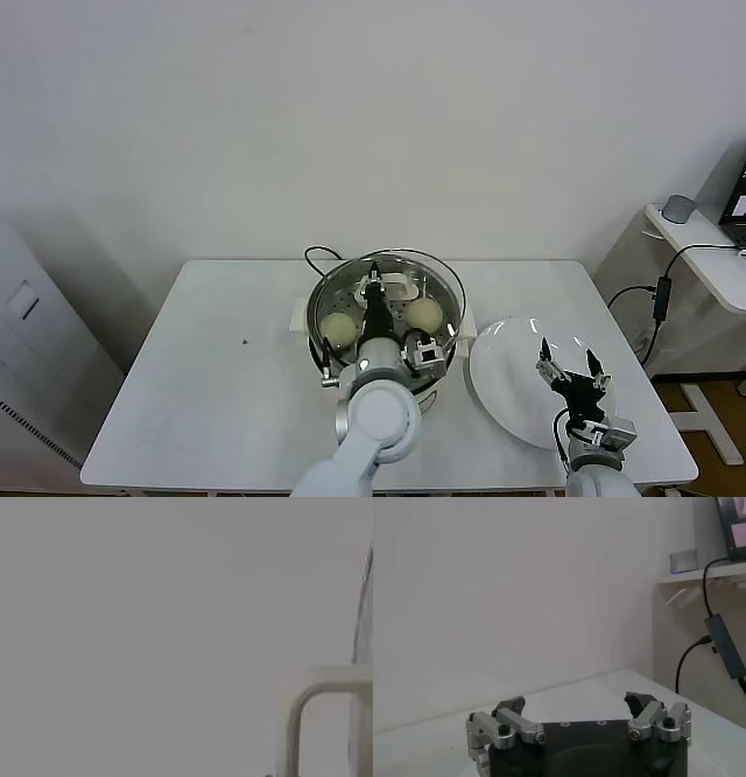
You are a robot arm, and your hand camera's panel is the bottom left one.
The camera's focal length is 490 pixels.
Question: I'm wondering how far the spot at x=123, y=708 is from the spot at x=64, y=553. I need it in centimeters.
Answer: Around 16.4 centimeters.

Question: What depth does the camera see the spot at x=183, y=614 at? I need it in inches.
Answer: Around 19.8 inches.

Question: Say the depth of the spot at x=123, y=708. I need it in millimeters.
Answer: Around 515 millimeters.

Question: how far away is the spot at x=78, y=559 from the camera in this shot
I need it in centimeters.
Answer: Around 49.9 centimeters.

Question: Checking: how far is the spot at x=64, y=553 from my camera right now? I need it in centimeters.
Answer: Around 49.9 centimeters.

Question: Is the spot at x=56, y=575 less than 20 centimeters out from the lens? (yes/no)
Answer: No.

